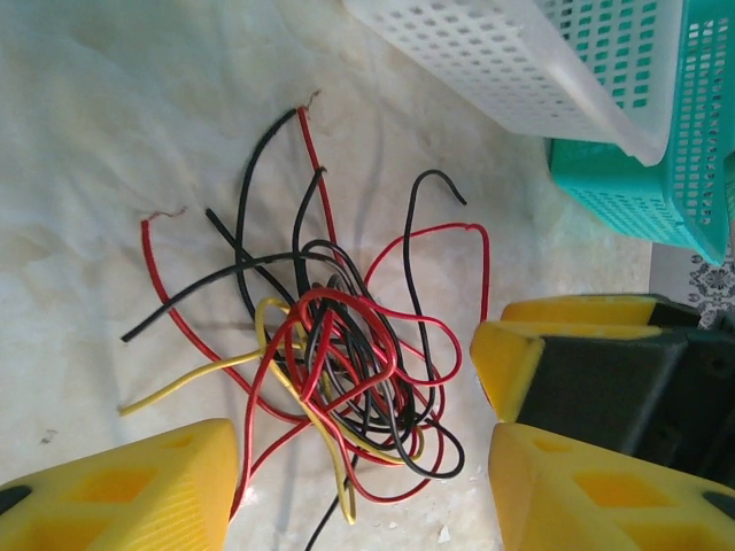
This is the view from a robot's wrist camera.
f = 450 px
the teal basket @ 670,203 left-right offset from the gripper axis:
Right by 23 cm.
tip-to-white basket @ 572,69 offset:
Right by 9 cm, up by 7 cm and forward by 16 cm.
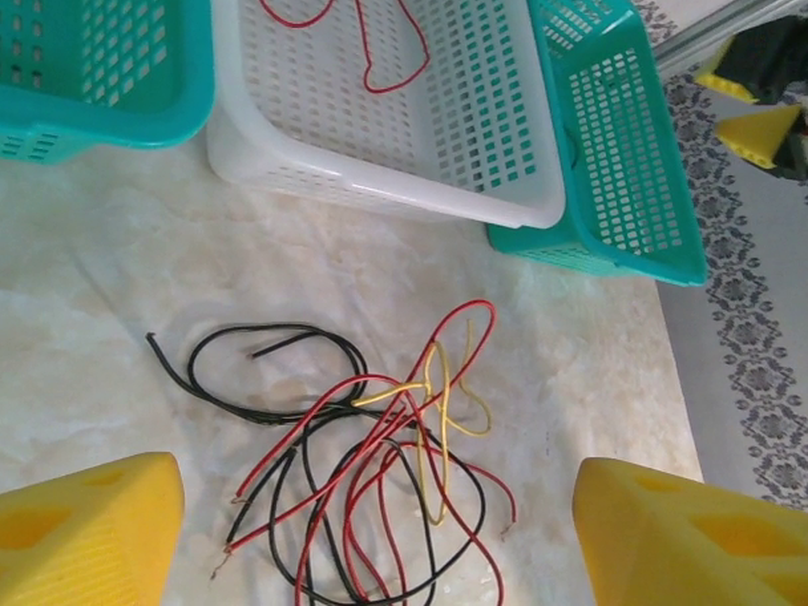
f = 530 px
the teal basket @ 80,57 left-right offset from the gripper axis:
Left by 16 cm.
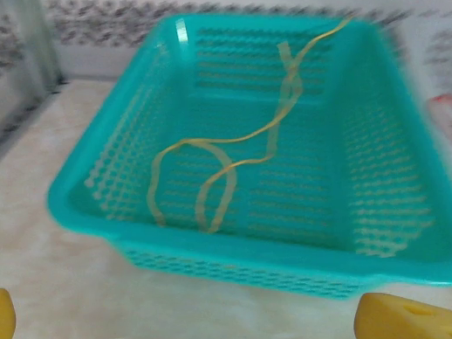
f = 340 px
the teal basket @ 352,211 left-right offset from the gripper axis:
Right by 16 cm.
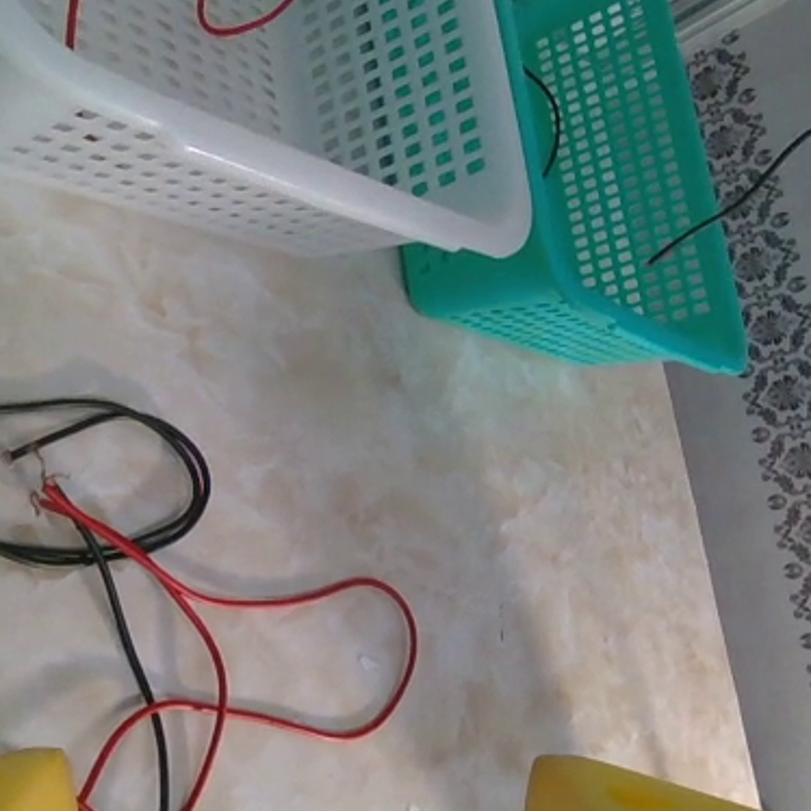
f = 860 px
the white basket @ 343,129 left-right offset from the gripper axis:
Right by 2 cm.
